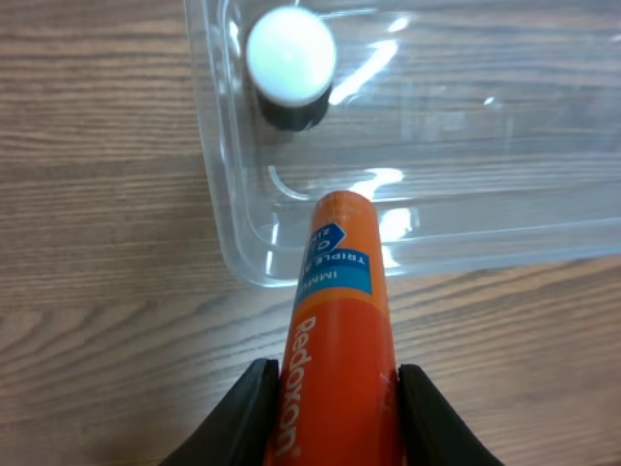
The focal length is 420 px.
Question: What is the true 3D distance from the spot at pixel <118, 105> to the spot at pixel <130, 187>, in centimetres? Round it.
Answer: Around 5 cm.

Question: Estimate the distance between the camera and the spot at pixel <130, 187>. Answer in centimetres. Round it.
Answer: The depth is 26 cm.

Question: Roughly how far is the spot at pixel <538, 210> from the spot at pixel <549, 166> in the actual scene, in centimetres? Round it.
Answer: roughly 3 cm

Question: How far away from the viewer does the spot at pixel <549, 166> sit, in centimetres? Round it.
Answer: Around 27 cm.

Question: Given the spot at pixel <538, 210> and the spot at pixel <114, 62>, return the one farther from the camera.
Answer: That would be the spot at pixel <538, 210>.

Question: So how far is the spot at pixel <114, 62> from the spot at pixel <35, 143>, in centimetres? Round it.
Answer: Approximately 6 cm.

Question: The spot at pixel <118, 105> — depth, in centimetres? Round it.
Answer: It's about 24 cm away.

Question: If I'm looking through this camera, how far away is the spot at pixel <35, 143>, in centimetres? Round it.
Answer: I'd say 25 cm.

